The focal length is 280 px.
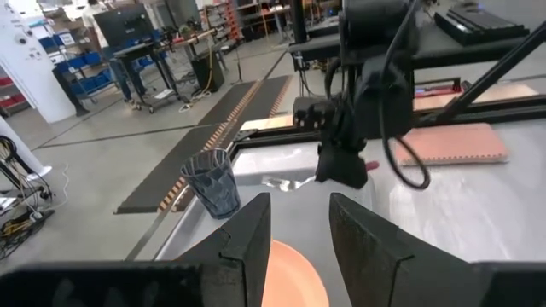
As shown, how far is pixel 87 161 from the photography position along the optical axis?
10.635 feet

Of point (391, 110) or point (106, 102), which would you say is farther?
point (106, 102)

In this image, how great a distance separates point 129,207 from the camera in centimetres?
215.5

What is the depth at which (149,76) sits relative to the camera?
4919 mm

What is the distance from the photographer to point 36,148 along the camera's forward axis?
4059 millimetres

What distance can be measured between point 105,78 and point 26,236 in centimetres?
360.9

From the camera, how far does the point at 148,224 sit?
1944 mm

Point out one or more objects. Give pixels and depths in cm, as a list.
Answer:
- cup (213, 183): 47.9 cm

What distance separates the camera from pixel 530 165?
0.497 m

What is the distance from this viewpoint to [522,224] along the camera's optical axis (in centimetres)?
40.1

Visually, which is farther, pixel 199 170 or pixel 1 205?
pixel 1 205

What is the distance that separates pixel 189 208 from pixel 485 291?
1.815ft

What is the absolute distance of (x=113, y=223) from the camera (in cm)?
207.1

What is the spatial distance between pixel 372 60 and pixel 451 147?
368mm

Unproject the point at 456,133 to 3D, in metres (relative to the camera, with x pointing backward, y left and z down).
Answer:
(-0.602, -0.398, -0.050)

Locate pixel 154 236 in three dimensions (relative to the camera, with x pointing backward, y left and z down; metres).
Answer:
(-1.813, 0.795, 0.532)

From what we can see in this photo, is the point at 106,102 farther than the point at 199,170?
Yes

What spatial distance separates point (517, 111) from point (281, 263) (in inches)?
24.95
